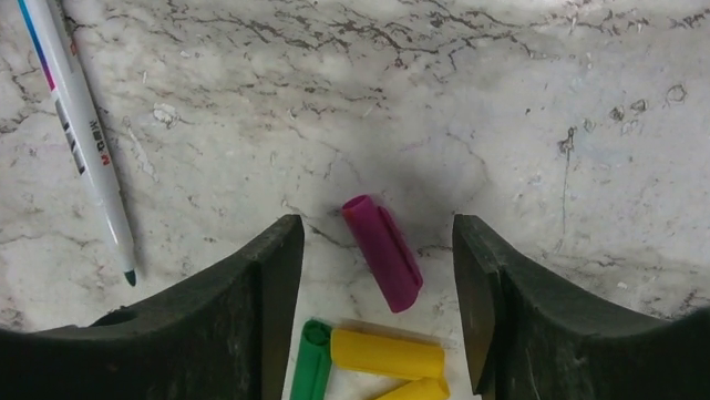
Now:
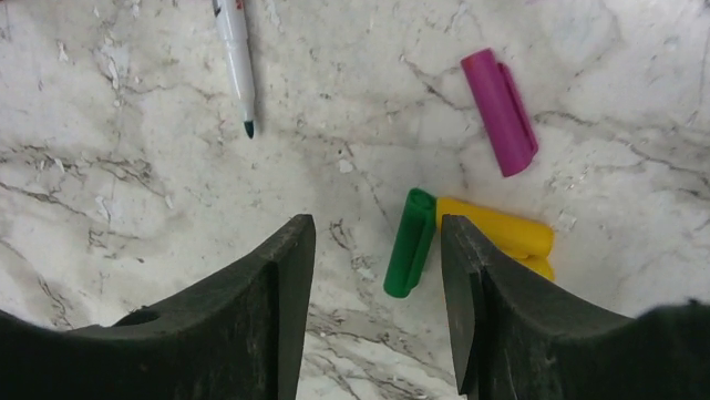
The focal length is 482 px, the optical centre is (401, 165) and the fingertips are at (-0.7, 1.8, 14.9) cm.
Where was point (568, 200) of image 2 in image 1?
[456, 320]
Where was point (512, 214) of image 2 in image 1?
[405, 338]
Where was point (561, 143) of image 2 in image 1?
[443, 272]
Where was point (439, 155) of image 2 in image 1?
[330, 289]
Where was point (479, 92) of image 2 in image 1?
[361, 235]
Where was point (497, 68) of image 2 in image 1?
[377, 211]
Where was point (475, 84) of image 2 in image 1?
[358, 227]
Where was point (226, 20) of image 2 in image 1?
[92, 179]
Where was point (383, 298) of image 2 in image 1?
out of view
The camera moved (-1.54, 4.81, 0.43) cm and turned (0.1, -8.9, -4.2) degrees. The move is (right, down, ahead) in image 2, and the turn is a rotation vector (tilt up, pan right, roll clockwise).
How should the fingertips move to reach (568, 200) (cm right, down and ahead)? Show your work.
In image 1: (456, 320)
Lens distortion: small
Without the rotation = (456, 320) rotated by (-0.1, 8.9, 4.2) degrees = (522, 332)
Disparity in y = 332 - 200 = 132 px
Pixels from centre = 332 - 165 = 167 px
Depth = (focal length × move down - pixels from centre × move ahead) / disparity = (482 × 4.81 - 167 × 0.43) / 132 = (2318.42 - 71.81) / 132 = 2246.61 / 132 = 17.0 cm
Right of the camera = (x - centre x) × depth / focal length = (568 - 401) × 17.0 / 482 = 5.9 cm
Down from the camera = (y - centre y) × depth / focal length = (200 - 165) × 17.0 / 482 = 1.2 cm
Offset = (right, down, depth) - fingertips = (5.9, 1.2, 17.0) - (-0.7, 1.8, 14.9) = (6.6, -0.6, 2.1) cm
Would closing now pinch that exact spot? no
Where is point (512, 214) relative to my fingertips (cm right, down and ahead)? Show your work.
In image 1: (405, 338)
Lens distortion: small
Without the rotation = (405, 338) rotated by (-0.1, 8.9, 4.2) degrees = (468, 344)
Disparity in y = 344 - 214 = 130 px
Pixels from centre = 344 - 165 = 179 px
Depth = (focal length × move down - pixels from centre × move ahead) / disparity = (482 × 4.81 - 179 × 0.43) / 130 = (2318.42 - 76.97) / 130 = 2241.45 / 130 = 17.2 cm
Right of the camera = (x - centre x) × depth / focal length = (512 - 401) × 17.2 / 482 = 4.0 cm
Down from the camera = (y - centre y) × depth / focal length = (214 - 165) × 17.2 / 482 = 1.7 cm
Offset = (right, down, depth) - fingertips = (4.0, 1.7, 17.2) - (-0.7, 1.8, 14.9) = (4.7, -0.1, 2.3) cm
Would closing now pinch that exact spot? maybe
